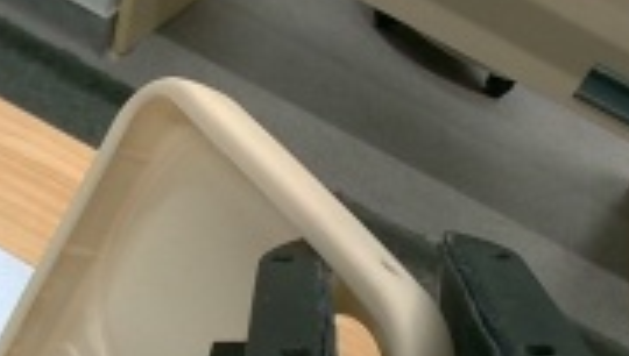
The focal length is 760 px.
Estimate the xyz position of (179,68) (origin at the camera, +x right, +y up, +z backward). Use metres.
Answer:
(-0.278, 0.223, -1.598)

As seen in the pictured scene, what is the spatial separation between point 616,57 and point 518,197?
51.3cm

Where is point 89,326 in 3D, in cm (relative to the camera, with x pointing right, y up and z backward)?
(-4.9, -3.2, -16.3)

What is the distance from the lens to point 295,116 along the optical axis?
1.603 metres

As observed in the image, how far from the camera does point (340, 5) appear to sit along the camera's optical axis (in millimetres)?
2058

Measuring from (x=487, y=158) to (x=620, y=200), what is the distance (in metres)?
0.357

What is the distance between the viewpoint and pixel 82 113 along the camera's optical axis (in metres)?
1.391

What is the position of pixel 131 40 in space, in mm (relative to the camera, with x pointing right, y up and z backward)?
(-367, 272, -1552)

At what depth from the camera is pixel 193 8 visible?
179.0 centimetres

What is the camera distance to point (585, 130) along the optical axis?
2.009m

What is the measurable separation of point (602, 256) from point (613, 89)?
506 millimetres

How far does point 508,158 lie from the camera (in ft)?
5.797

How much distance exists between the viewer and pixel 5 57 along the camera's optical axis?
4.693 ft

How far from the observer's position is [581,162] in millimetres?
1878

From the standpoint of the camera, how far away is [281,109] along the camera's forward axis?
1.608 metres

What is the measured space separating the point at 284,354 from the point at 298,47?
5.840ft
